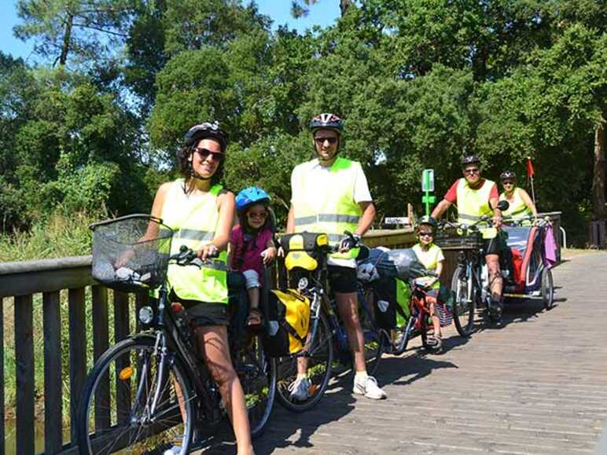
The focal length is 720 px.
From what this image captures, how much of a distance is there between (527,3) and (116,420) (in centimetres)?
2576

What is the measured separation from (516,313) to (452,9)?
21.5 metres

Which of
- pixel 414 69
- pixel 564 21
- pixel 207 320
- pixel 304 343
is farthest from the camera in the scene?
pixel 414 69

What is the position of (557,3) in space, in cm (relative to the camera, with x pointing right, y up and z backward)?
(867, 764, -2467)

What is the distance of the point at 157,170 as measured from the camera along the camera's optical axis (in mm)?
37562

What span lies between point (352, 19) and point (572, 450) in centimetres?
2901

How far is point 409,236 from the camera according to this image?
845cm

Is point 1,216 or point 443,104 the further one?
point 1,216

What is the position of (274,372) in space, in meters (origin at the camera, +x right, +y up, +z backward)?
(-0.20, -0.96, -4.79)

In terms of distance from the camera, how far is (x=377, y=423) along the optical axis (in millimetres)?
4770

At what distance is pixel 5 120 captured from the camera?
39562 millimetres

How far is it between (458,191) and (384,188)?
21146 millimetres

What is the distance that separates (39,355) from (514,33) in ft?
84.5

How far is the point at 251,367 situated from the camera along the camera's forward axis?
14.9 feet

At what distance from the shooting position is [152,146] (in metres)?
36.9

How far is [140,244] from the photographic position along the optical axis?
11.2 ft

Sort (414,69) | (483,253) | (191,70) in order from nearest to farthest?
(483,253) < (414,69) < (191,70)

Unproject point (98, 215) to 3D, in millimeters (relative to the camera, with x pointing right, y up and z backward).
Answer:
(-3366, 194, -11898)

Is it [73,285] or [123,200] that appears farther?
[123,200]

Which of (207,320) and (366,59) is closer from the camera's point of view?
(207,320)

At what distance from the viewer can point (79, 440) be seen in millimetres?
3338

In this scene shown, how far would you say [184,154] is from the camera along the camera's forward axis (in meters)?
3.93

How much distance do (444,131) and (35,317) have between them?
812 inches
